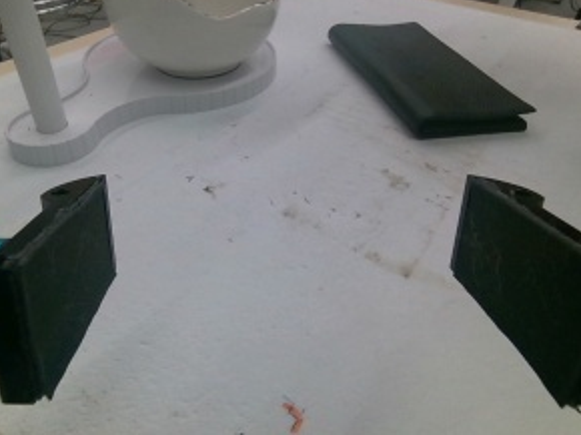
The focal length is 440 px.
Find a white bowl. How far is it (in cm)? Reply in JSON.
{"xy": [157, 9], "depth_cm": 29.0}
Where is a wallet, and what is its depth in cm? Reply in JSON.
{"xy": [449, 101], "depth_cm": 31.4}
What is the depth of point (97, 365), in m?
0.175
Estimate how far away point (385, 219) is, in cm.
24.4
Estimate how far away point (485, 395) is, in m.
0.168
